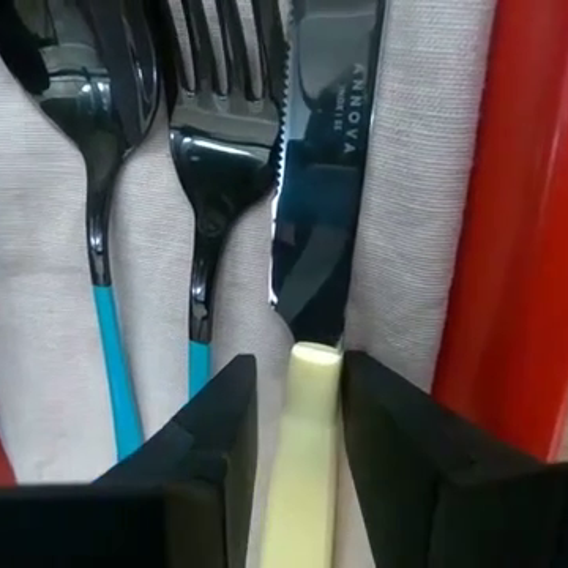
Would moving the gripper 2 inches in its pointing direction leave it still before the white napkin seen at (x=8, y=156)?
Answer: no
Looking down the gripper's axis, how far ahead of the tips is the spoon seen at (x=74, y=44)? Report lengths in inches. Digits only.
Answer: 0.4
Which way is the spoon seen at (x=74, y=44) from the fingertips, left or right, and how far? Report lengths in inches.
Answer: left: 1.7
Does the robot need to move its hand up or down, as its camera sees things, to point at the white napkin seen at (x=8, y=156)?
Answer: up
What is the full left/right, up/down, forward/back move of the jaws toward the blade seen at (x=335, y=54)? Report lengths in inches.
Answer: right: 0.1 / up: 2.4 / back: 0.2
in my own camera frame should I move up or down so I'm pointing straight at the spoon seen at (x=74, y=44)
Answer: up
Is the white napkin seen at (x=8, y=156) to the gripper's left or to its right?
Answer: left
